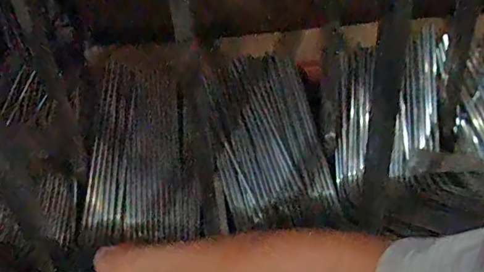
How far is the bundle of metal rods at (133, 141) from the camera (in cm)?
103.9
